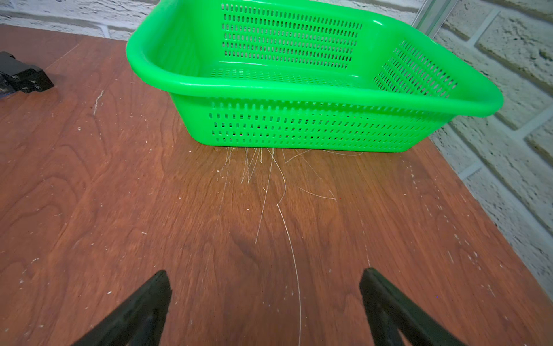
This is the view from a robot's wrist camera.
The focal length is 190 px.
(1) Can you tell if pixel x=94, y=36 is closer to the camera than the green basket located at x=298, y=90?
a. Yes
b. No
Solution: b. No
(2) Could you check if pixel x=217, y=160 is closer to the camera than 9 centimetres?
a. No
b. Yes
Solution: a. No
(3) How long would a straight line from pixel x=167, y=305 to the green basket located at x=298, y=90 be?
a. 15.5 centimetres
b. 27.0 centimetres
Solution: a. 15.5 centimetres
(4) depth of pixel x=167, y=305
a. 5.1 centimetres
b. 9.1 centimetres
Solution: b. 9.1 centimetres
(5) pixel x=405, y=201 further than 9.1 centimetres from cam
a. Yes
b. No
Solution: a. Yes
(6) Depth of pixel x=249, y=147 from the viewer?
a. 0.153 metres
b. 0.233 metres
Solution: b. 0.233 metres
